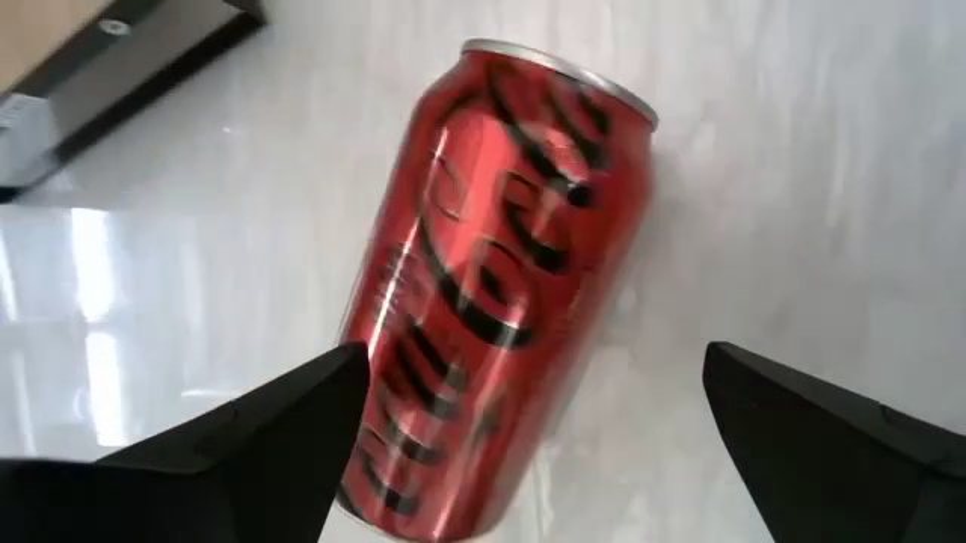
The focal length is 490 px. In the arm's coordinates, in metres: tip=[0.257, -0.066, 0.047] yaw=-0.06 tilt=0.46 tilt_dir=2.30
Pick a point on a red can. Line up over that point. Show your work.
Red can: at (491, 294)
Spot straight below the gripper: (533, 360)
Offset right in the picture ≈ -0.008 m
Offset up in the picture ≈ 0.015 m
Picture right, in the arm's axes = (cos(yaw), sin(yaw)) = (cos(-0.06), sin(-0.06)) = (0.998, -0.060)
Picture up, in the arm's axes = (-sin(yaw), cos(yaw)) = (0.060, 0.998)
Move = offset right × picture right + offset up × picture up = -0.008 × (0.998, -0.060) + 0.015 × (0.060, 0.998) = (-0.007, 0.015) m
Target = tip + move = (0.257, -0.066) + (-0.007, 0.015) = (0.250, -0.051) m
Distance to move = √((-0.007)² + 0.015²) = 0.017 m
Lined up before moving (within 0.02 m)? 0.017 < 0.02, so yes
